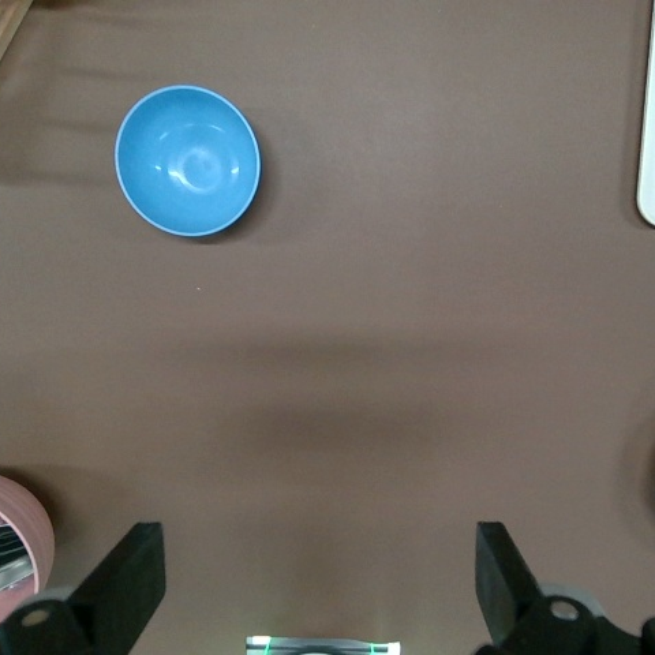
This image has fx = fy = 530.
(1) Is the blue bowl seen at [187, 160] narrow enough to fit between fingers with a 5.9 cm opening?
A. Yes
B. No
Solution: B.
(2) Camera stays still; the blue bowl seen at [187, 160] moves. Right or left to be horizontally centred?
A. left
B. right
Solution: B.
